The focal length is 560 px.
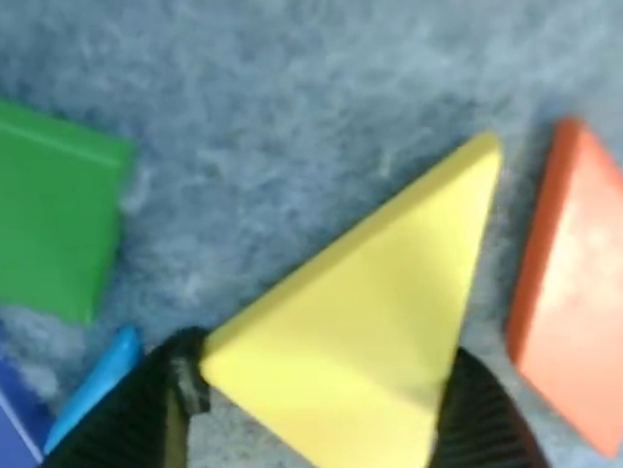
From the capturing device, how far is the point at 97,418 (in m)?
0.09

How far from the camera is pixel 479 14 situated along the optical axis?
0.287ft

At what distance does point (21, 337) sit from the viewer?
11.8cm

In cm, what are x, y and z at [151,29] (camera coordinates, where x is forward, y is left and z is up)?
(8.9, 2.5, 3.2)

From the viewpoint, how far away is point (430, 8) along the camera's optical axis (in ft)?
0.28

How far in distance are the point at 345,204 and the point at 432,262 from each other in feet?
0.06

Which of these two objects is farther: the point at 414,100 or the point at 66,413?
the point at 66,413

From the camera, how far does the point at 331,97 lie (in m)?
0.09

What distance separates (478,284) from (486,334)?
0.01m

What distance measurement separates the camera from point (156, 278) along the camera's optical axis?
111mm

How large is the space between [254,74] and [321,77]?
0.01m

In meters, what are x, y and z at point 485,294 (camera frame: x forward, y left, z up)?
(0.111, -0.034, -0.012)

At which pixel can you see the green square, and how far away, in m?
(5, 196), 0.092 m

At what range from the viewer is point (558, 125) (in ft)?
0.31

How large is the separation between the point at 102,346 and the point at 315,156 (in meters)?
0.06

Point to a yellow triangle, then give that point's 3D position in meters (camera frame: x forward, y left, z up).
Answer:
(364, 334), at (0.104, -0.010, -0.019)

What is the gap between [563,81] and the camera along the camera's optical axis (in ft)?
0.30
